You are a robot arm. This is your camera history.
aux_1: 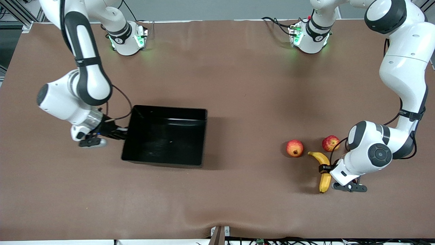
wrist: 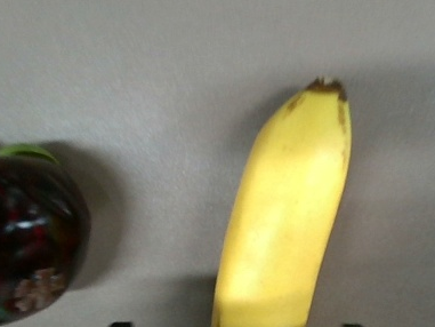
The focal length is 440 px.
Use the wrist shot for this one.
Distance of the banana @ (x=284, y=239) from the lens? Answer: 0.144 meters.
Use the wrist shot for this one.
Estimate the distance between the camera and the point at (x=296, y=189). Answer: 0.144 meters.
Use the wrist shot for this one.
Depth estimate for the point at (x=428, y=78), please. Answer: 0.169 meters.
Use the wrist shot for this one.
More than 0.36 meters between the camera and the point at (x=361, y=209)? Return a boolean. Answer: False
